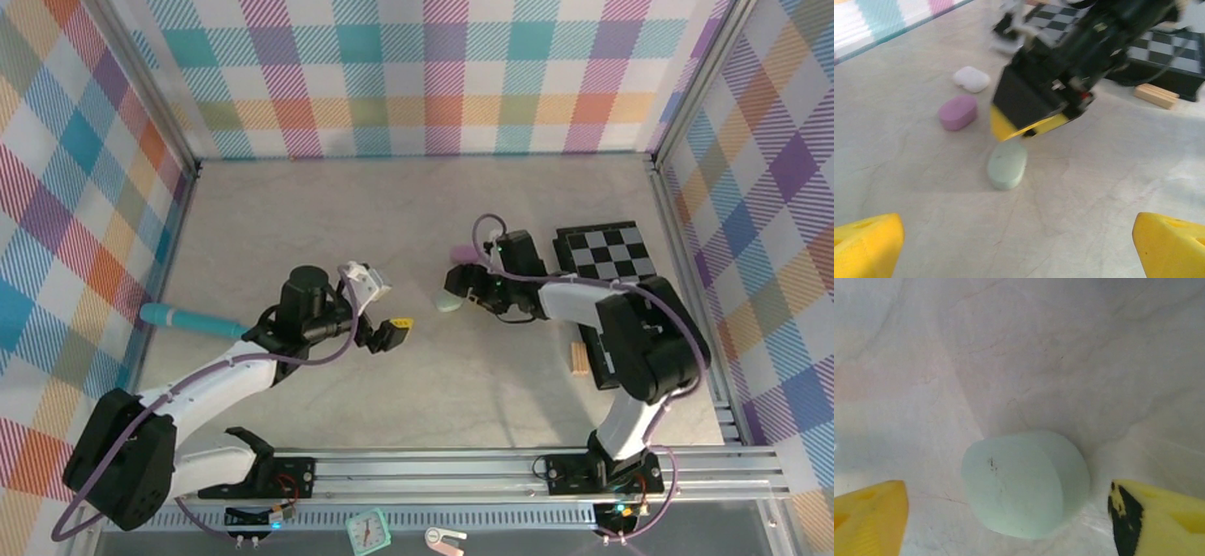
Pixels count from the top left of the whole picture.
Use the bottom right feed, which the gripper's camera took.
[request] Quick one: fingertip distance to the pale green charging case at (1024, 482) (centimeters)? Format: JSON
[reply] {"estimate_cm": 1.2}
